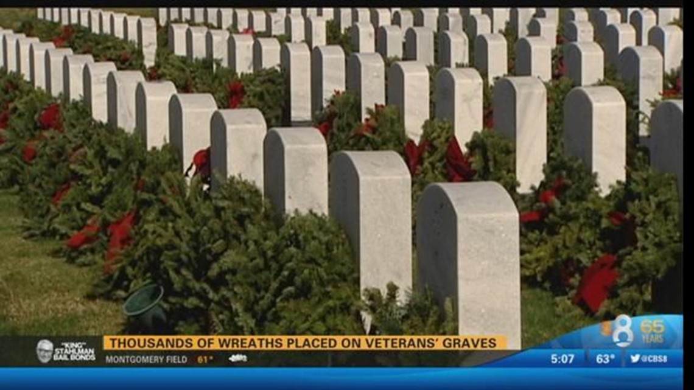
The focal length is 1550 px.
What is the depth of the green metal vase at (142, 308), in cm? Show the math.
Edge pixels: (150, 284), (150, 333)
True size ≈ 19.9 cm
Size in pixels = 333 − 284 = 49 px
Depth = focal length × true size / size in pixels = 1550 × 19.9 / 49 = 629.5 cm
